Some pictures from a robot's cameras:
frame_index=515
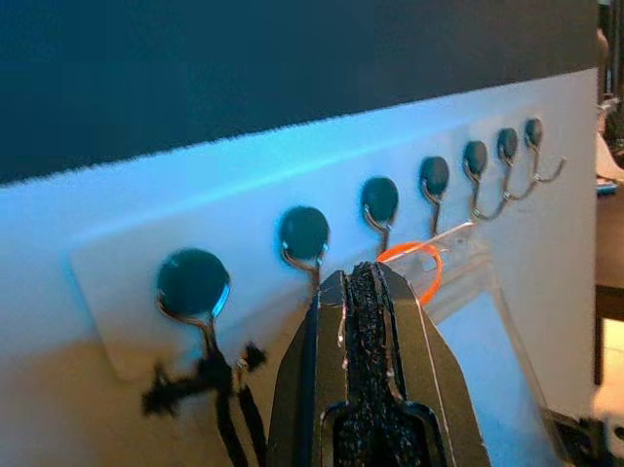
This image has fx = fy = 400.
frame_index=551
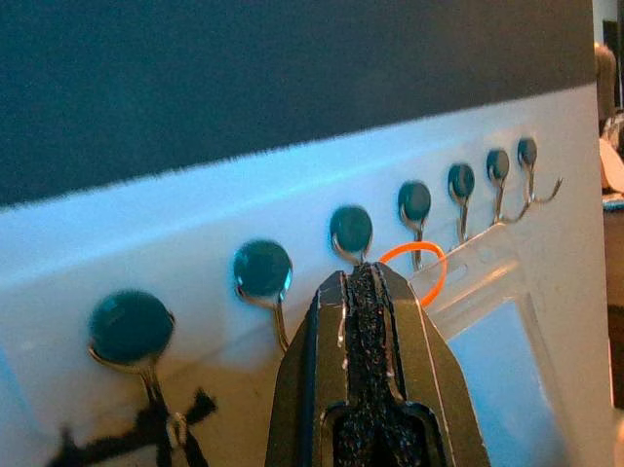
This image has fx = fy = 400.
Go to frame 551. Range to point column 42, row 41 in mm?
92

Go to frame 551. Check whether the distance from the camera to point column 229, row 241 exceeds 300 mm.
no

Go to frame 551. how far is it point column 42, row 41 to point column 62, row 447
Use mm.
95

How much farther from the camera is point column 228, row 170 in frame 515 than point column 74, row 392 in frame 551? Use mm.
20

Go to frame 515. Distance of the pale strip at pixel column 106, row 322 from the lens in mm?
95

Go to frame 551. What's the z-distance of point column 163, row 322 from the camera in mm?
104

